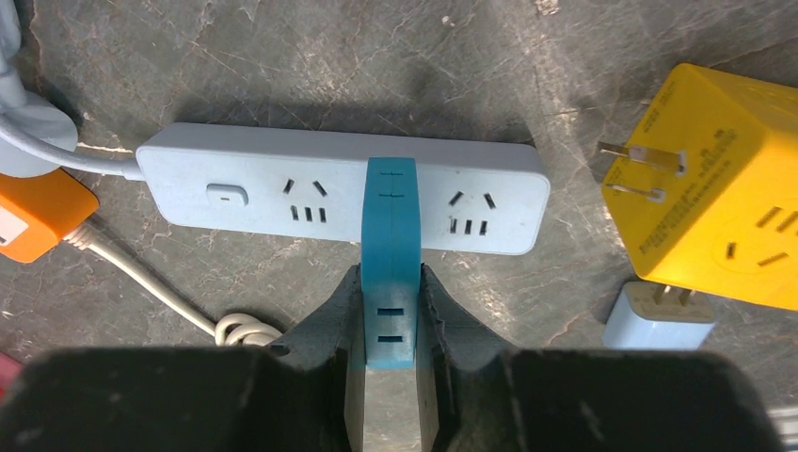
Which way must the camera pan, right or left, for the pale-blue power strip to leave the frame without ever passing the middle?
Right.

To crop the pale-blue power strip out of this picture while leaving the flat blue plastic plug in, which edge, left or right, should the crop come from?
Left.

